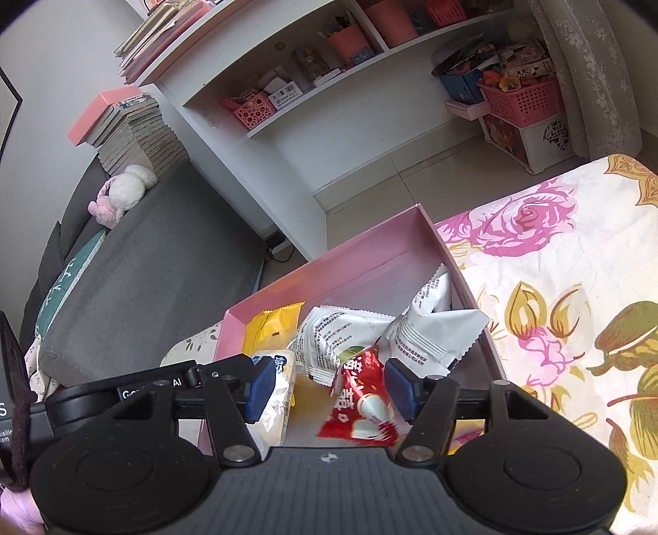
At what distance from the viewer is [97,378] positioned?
0.427 metres

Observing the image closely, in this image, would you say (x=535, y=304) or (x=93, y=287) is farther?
(x=93, y=287)

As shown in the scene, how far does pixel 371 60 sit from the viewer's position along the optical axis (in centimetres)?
65.0

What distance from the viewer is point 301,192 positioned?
3.389ft

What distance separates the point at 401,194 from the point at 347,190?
235 millimetres

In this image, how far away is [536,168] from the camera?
669 millimetres

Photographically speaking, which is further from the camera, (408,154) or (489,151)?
(408,154)

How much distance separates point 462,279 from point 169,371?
183 millimetres

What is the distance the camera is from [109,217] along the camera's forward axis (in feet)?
2.209

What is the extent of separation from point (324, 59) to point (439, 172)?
541 millimetres

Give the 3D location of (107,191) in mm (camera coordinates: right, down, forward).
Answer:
(-659, -295, 690)

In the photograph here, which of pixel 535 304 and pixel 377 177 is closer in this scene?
pixel 535 304

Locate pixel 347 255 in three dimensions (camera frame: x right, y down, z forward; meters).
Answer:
(0.018, -0.036, 0.307)

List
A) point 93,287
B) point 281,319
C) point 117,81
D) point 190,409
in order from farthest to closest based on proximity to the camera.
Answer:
point 117,81, point 93,287, point 281,319, point 190,409

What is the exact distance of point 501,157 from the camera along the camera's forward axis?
0.813 metres

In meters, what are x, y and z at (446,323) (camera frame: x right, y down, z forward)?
(0.068, 0.019, 0.168)

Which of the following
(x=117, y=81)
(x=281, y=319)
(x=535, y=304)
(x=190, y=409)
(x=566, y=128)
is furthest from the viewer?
(x=117, y=81)

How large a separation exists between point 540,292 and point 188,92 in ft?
2.365

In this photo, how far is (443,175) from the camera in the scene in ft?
3.032

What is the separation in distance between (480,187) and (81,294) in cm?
103.7

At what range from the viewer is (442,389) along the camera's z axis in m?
0.087

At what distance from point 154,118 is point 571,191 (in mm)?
1103

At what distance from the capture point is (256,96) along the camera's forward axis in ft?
2.410
